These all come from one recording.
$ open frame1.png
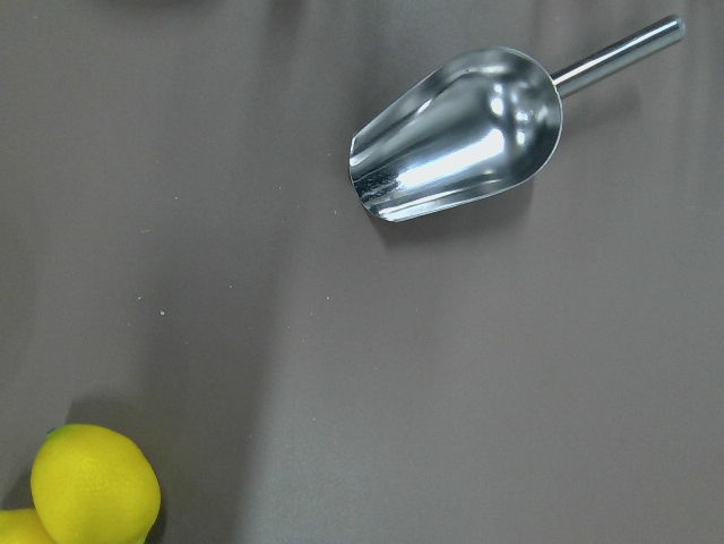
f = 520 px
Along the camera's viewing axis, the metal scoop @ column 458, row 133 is 36.4 centimeters out.
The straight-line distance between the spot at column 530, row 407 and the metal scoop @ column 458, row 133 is 20.3 centimeters.
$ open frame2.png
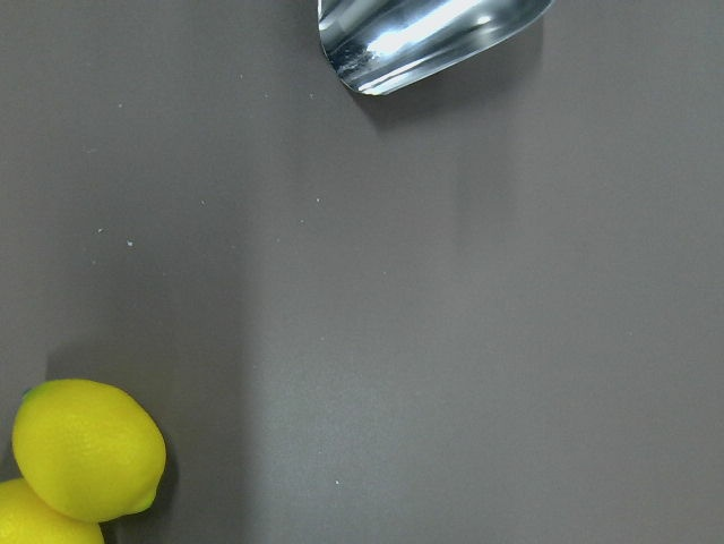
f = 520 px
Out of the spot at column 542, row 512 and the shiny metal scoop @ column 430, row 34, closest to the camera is the shiny metal scoop @ column 430, row 34.
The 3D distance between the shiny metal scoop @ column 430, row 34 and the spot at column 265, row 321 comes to 19.8 centimeters.
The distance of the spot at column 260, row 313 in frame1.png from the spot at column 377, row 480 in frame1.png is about 14.5 centimeters.
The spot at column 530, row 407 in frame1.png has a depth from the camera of 37.9 centimeters.
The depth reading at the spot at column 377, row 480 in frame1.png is 37.2 centimeters.
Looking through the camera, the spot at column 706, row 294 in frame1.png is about 38.9 centimeters away.
